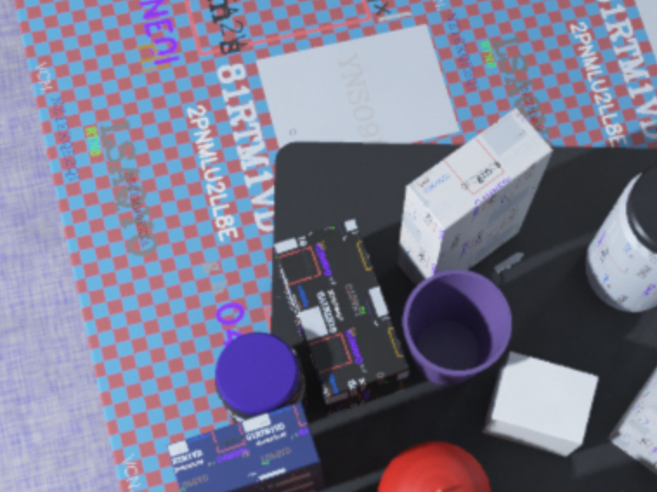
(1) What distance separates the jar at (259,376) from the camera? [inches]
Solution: Approximately 31.3 in.
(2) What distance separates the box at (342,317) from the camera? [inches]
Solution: Approximately 32.6 in.
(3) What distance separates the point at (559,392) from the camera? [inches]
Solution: Approximately 32.3 in.
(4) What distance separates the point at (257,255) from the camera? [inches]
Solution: Approximately 36.5 in.
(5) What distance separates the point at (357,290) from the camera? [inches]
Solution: Approximately 32.9 in.
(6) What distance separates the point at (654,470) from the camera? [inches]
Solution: Approximately 33.8 in.
